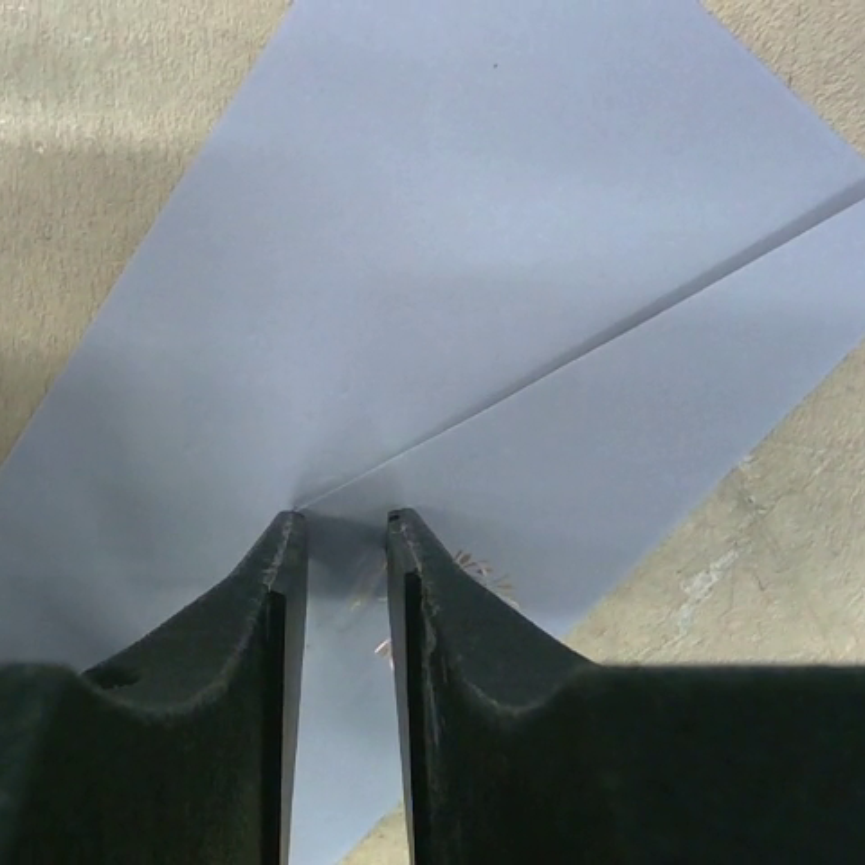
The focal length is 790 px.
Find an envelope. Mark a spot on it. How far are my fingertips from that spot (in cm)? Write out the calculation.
Where the fingertips would meet: at (346, 581), depth ≈ 14.8 cm
Envelope: at (525, 251), depth ≈ 13.4 cm
Ahead = object depth − fingertip depth = 13.4 − 14.8 = -1.4 cm
Right of the fingertips ≈ 3.1 cm
Down from the fingertips ≈ -5.9 cm
Total distance = √(ahead² + right² + down²) = √((-1.4)² + 3.1² + (-5.9)²) = 6.8 cm
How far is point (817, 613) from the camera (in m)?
0.16
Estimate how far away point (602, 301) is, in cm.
13.7
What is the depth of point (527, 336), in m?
0.14
